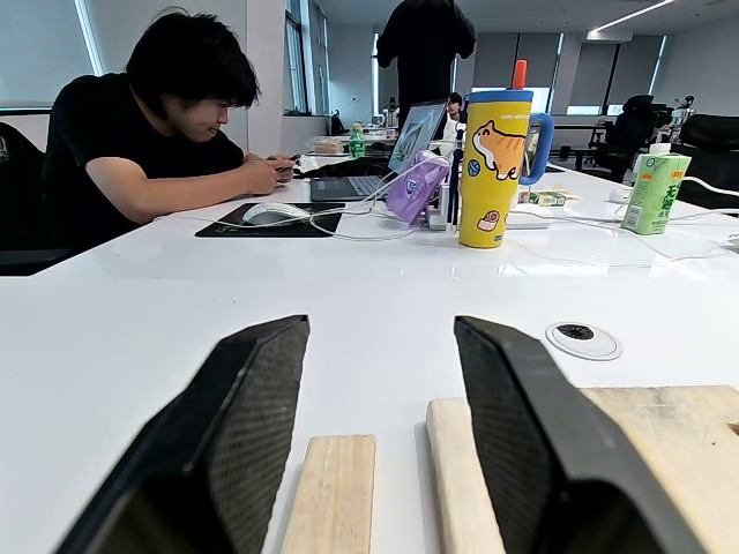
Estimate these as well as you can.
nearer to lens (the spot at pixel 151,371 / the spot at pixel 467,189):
the spot at pixel 151,371
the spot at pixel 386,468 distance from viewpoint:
194 mm
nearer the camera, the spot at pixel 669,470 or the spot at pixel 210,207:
the spot at pixel 669,470
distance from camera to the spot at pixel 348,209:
775 mm
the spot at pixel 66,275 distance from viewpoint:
444 mm
